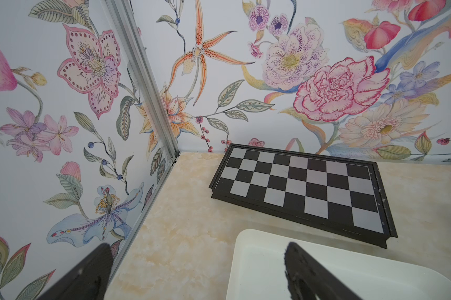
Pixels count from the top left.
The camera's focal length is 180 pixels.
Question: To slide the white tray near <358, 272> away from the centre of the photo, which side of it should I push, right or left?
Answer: Left

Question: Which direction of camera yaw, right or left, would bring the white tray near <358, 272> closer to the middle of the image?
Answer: Right

